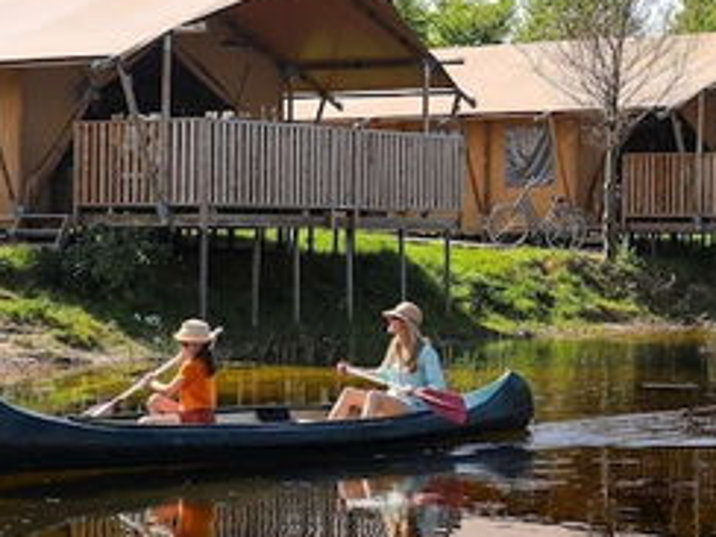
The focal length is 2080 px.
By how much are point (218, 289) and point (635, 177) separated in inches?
451

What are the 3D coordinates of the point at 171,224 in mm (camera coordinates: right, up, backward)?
(-2522, 597, -28357)

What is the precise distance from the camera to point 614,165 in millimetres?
39174

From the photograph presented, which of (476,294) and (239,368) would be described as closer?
(239,368)

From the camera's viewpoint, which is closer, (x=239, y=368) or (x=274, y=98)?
(x=239, y=368)

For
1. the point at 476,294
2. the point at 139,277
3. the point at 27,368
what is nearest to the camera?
the point at 27,368

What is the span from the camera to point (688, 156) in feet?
127

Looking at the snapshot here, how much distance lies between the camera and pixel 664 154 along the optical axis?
39.5m

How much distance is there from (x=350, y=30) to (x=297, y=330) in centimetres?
530

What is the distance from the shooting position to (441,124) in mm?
39615

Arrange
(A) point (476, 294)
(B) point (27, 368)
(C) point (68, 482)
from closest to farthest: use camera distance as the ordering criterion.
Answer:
(C) point (68, 482)
(B) point (27, 368)
(A) point (476, 294)

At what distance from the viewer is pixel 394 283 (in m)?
33.3

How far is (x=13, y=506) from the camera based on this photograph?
49.7 feet

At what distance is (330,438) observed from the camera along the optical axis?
16856mm

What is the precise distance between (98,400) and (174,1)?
943cm

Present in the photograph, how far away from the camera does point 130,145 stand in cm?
2822

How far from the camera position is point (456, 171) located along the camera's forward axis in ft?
105

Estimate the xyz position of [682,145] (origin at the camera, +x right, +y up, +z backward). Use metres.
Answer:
(6.34, 2.41, -40.49)

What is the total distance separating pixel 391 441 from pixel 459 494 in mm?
1665

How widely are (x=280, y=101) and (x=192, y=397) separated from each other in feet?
56.8

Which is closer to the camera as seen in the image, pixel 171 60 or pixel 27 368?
pixel 27 368

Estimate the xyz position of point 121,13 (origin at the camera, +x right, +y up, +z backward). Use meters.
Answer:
(-3.37, 3.65, -29.88)

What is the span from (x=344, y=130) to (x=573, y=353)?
458 cm
